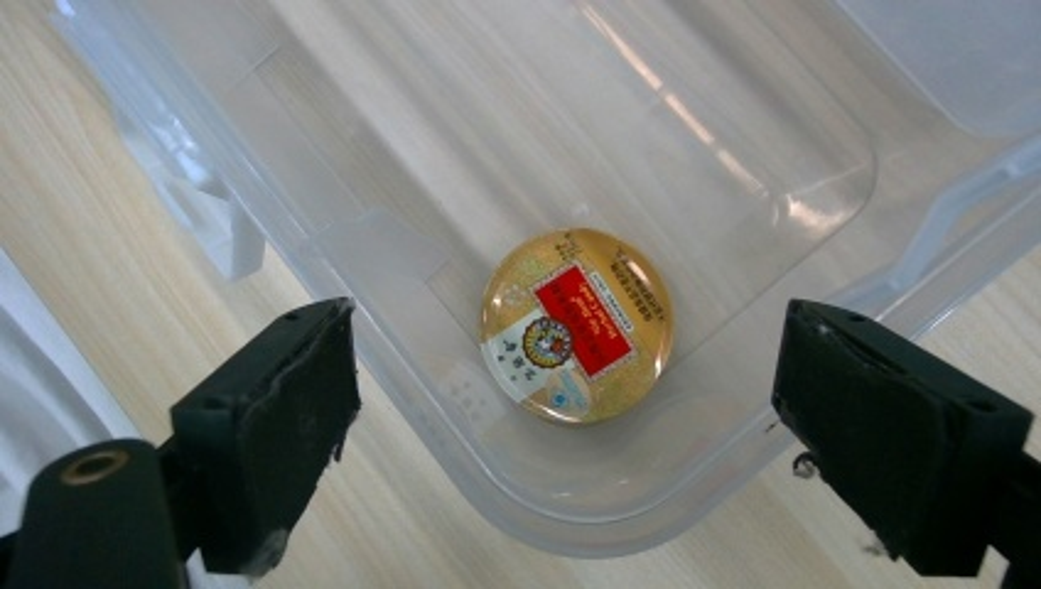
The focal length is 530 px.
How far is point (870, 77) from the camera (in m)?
0.214
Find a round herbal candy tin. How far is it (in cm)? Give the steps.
Location: (575, 320)
Edges: (576, 229), (576, 423)
Apparent size = 423 - 229 = 194 px
Actual size ≈ 6.8 cm
Depth = focal length * actual size / apparent size = 530 * 6.8 / 194 = 18.6 cm
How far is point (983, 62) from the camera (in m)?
0.211
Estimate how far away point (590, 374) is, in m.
0.184
